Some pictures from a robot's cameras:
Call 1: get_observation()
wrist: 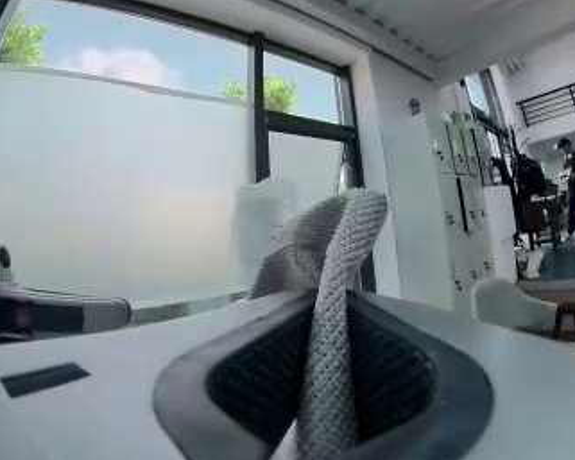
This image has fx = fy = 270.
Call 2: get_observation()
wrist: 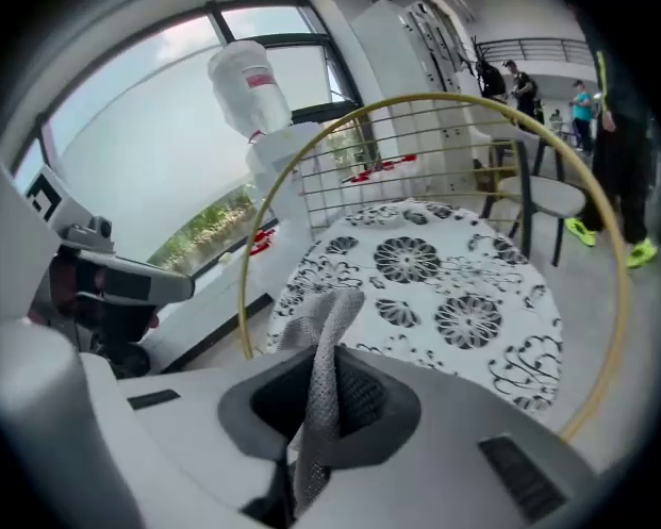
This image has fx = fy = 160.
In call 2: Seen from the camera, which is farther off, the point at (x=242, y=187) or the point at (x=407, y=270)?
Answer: point at (x=242, y=187)
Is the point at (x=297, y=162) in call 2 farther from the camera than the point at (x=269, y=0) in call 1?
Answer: nope
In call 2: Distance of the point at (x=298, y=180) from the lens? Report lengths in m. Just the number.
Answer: 0.61
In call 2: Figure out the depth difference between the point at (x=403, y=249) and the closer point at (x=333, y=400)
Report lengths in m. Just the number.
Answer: 0.20
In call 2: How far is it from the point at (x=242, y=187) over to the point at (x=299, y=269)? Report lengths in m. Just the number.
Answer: 1.15
